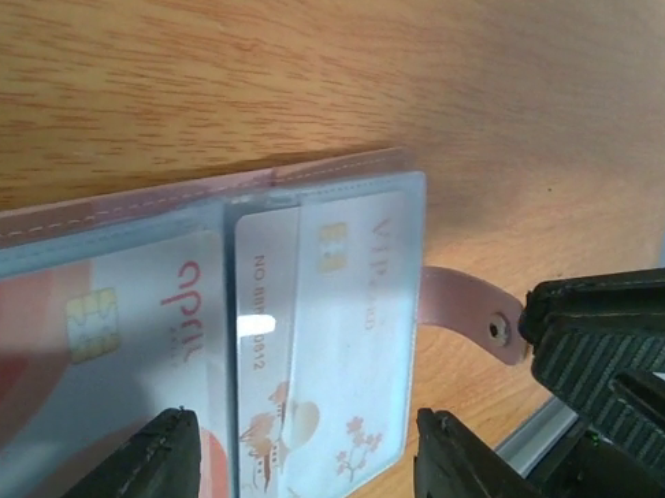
**Depth to point (304, 316), please. [mm]**
125 mm

**What's the distance from my viewpoint to point (308, 263)? [mm]**
123 mm

**How far is point (471, 56) from where the picture was taken? [mm]**
183 mm

**How far would I have to move to get from point (308, 263) to point (333, 463) in a straight line? [mm]**
59 mm

**What's the z-distance of point (253, 316) from the camera? [mm]**
114 mm

**In this picture, how far from the camera is point (344, 85)? [mm]**
136 mm

**Tell me the distance from the viewpoint to point (333, 463). [mm]**
144 mm

